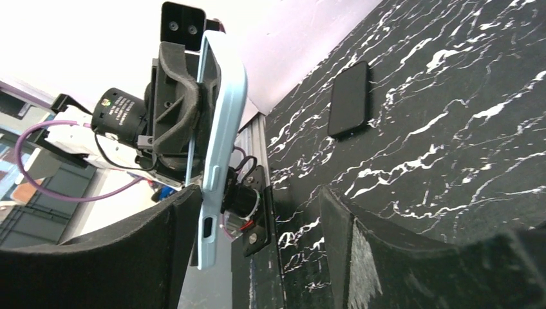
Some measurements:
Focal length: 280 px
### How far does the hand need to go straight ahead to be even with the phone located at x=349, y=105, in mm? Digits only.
289

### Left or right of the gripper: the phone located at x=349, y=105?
right

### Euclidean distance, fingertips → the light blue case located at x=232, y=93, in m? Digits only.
0.05

